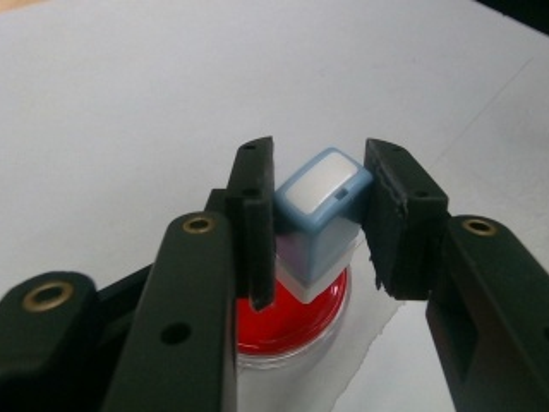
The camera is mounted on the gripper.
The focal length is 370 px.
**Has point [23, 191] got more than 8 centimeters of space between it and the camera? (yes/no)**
yes

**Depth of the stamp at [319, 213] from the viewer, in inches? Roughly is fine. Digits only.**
4

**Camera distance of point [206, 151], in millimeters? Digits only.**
219

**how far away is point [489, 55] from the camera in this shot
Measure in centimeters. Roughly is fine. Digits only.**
33

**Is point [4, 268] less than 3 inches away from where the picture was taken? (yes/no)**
no

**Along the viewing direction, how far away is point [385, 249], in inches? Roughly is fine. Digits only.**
3

